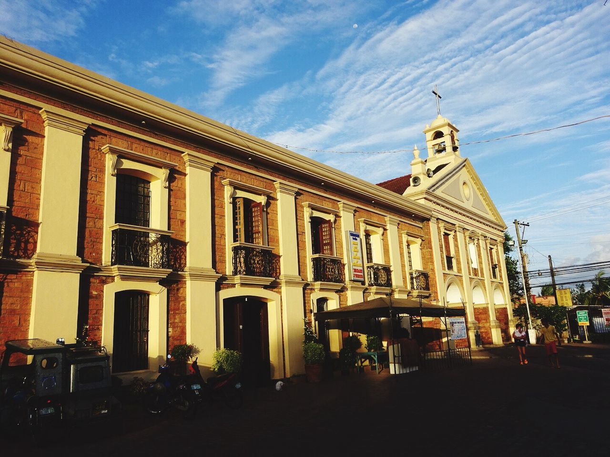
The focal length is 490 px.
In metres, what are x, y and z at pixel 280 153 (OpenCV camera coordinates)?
(-0.86, -2.65, 17.25)

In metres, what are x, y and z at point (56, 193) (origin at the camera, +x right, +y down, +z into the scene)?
(-5.68, -0.79, 11.25)

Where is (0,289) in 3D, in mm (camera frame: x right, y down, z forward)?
(-6293, 1265, 10156)

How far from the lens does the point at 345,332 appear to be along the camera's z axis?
18.8 m

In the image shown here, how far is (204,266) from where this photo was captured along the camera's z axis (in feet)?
46.0

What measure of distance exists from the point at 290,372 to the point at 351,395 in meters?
3.97

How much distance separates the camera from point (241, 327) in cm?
1516

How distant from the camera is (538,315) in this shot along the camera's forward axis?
117 ft

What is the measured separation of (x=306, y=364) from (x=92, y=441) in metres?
8.60

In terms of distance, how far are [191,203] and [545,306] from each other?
30661 millimetres

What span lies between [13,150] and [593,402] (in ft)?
44.6

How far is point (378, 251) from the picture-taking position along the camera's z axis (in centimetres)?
2217

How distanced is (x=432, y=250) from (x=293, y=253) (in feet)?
36.3

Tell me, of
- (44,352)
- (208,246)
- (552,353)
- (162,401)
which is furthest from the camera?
(552,353)

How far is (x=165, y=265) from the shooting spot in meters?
12.9

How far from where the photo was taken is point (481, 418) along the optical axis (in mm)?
8828

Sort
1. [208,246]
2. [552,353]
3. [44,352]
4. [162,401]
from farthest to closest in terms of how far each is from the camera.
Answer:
[552,353], [208,246], [162,401], [44,352]

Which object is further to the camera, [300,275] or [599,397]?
[300,275]

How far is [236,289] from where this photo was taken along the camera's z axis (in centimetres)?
1486

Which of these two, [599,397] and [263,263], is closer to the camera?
[599,397]

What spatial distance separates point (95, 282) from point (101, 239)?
1077 millimetres

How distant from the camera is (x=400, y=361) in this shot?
16906mm
